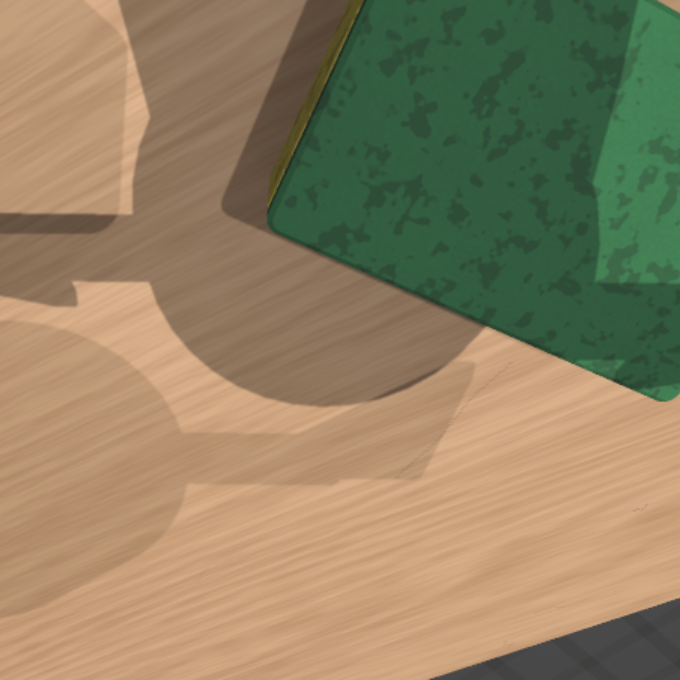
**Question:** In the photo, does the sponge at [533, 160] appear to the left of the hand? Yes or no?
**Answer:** No

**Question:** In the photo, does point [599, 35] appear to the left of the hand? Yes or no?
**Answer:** No

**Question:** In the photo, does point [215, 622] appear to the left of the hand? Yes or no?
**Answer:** Yes

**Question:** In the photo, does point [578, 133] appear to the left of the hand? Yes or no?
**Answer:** No

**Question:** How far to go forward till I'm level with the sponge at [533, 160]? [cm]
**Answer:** 3.2 centimeters

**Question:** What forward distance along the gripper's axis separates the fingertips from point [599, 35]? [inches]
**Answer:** 1.2 inches

